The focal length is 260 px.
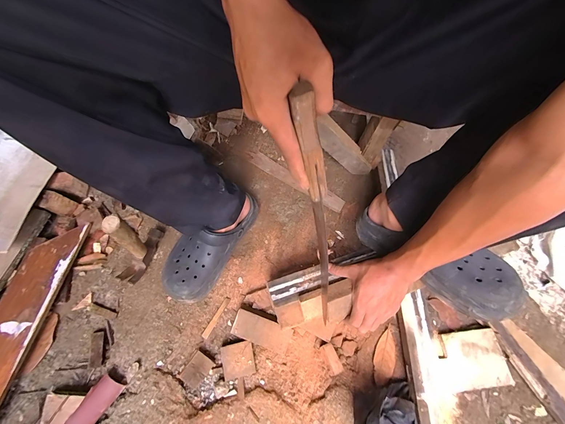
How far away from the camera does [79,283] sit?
550 mm

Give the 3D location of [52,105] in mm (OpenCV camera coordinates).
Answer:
(-215, -100, 243)

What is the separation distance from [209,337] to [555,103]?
0.60 meters

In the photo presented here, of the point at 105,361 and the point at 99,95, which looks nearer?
the point at 99,95

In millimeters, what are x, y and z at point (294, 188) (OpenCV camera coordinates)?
(31, -62, 688)

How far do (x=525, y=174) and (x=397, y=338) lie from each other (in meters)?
0.45

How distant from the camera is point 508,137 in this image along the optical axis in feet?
0.78

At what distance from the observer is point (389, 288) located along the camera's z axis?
416 millimetres

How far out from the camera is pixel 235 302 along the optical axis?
0.57m

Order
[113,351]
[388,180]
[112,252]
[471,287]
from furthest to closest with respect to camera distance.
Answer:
[388,180]
[112,252]
[113,351]
[471,287]

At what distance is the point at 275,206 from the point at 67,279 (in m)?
0.47

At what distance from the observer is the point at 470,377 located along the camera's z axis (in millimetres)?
512

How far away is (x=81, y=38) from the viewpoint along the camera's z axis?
22.7cm

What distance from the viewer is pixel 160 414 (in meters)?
0.47

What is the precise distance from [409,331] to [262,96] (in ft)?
1.75

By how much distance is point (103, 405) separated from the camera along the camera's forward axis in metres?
0.47

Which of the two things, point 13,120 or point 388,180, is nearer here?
point 13,120

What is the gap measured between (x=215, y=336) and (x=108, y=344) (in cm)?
21.4

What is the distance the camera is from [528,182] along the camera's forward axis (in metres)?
0.22

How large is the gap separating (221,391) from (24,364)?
14.32 inches

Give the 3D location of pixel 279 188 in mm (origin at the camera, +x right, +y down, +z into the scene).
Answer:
(-8, -62, 684)

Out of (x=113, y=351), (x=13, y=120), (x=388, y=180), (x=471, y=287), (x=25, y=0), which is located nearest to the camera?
(x=25, y=0)

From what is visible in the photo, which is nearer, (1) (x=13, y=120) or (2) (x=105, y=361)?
(1) (x=13, y=120)
